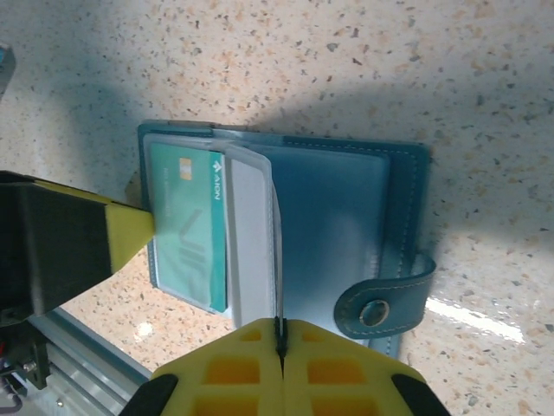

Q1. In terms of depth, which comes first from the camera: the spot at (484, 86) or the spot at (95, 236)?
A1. the spot at (484, 86)

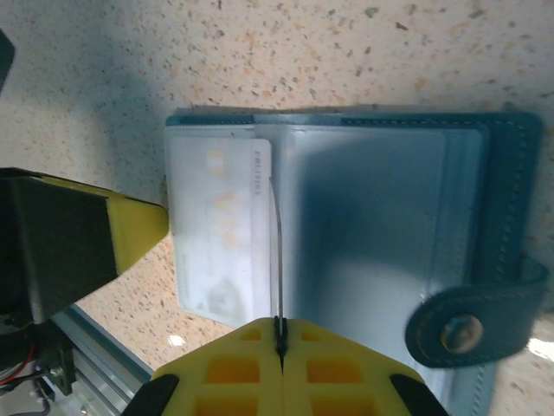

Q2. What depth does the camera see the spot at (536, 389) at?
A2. 10.4cm

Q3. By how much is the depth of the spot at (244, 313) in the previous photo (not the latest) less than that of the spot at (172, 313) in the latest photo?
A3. 5.4cm

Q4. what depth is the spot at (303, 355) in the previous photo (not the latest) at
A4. 7.1cm

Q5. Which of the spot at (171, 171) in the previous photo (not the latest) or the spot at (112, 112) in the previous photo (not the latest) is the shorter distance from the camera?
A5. the spot at (171, 171) in the previous photo (not the latest)

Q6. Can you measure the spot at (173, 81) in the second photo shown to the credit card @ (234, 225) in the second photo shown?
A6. 8.5cm

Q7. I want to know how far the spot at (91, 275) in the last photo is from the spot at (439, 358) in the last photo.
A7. 13.7cm

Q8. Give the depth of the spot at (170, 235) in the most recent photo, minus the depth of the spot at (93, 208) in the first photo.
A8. 4.0cm

